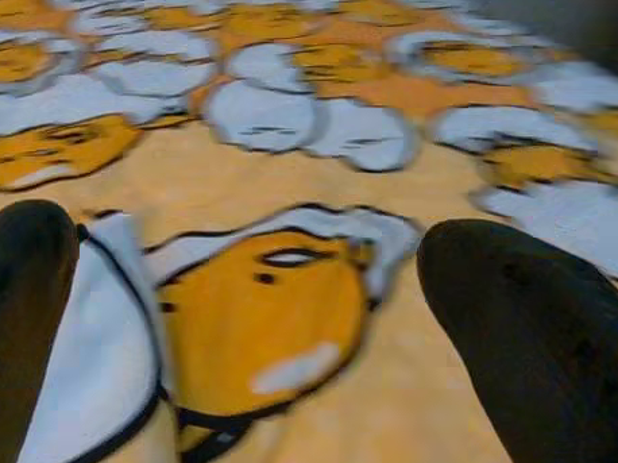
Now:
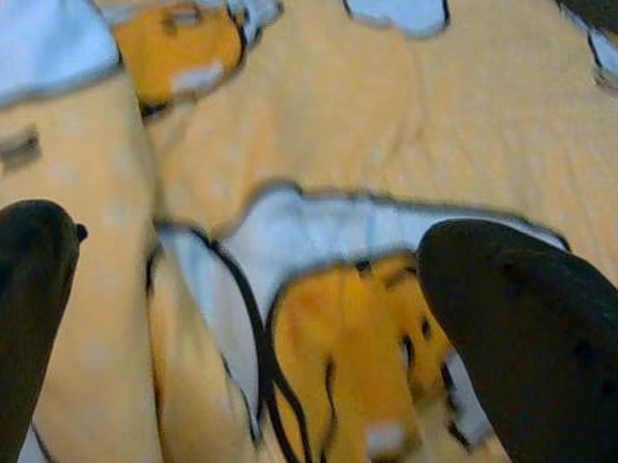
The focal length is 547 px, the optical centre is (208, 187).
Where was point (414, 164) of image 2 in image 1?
out of view
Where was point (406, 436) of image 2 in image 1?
out of view
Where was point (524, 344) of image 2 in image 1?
on the gripper
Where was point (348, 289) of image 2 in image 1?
out of view
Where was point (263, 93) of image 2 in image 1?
[394, 400]
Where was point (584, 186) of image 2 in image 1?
out of view
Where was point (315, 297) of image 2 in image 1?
out of view
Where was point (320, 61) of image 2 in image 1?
hidden
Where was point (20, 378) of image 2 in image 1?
on the gripper
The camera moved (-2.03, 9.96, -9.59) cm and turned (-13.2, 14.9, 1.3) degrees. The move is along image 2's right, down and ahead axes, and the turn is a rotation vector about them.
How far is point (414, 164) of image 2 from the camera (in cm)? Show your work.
Same point in image 1: out of view, so can't triangulate
Depth: about 36.0 cm
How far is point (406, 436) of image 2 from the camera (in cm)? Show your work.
Same point in image 1: out of view, so can't triangulate
Depth: about 30.1 cm
